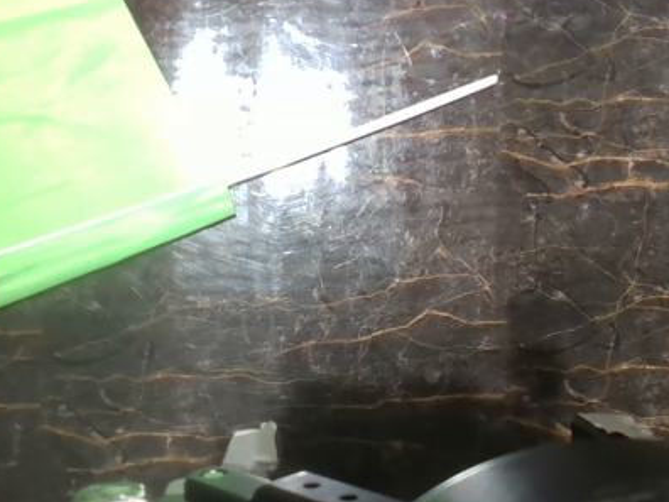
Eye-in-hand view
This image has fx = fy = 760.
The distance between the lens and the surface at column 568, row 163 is 43 centimeters.
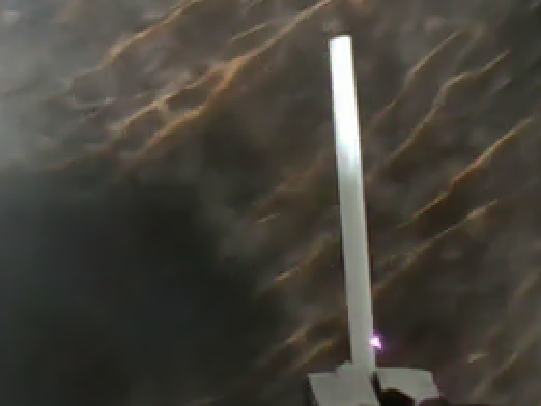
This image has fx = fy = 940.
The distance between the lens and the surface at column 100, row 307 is 46 centimeters.
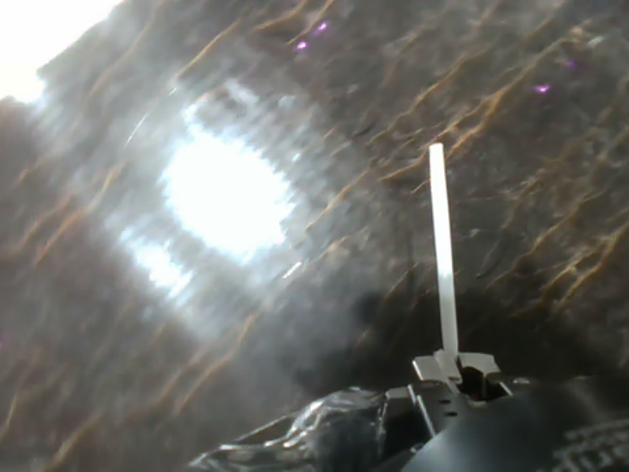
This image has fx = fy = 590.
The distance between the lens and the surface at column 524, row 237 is 46 centimeters.
